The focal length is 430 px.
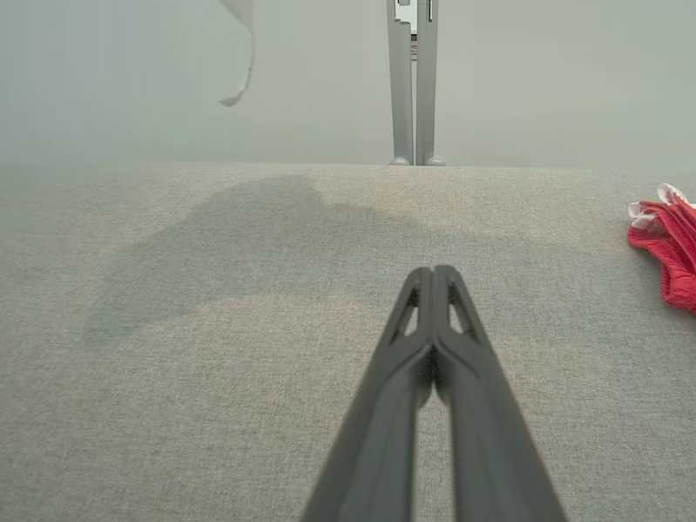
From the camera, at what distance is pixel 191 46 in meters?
0.74

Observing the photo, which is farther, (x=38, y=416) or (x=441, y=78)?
(x=441, y=78)

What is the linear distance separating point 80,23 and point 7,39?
0.484 ft

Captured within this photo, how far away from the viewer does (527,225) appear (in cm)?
36.2

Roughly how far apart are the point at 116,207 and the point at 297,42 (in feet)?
1.40

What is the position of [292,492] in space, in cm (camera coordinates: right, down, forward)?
(-2.7, 11.4, 22.1)

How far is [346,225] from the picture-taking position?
38.2cm

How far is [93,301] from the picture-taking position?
337 millimetres

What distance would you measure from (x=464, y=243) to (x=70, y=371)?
0.927 feet

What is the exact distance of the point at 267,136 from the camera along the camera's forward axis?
82.2cm

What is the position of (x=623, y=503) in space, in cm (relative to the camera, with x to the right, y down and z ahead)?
(13.3, 11.9, 19.3)

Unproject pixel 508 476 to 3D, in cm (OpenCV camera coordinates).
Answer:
(2.2, 3.0, 5.8)

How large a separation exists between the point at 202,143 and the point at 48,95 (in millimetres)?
282

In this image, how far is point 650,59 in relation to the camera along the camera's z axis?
1.984 feet

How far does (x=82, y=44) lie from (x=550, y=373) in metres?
0.89

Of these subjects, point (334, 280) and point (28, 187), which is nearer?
point (334, 280)

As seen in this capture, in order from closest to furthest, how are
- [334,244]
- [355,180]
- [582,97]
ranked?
[334,244]
[355,180]
[582,97]

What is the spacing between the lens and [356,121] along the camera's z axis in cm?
77.4

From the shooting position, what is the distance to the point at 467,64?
0.68 metres

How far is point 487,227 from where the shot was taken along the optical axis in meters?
0.36

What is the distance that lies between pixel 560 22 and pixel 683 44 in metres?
0.20

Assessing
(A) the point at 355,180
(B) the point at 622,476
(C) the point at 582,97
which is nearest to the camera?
(B) the point at 622,476

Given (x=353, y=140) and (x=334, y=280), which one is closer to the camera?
(x=334, y=280)
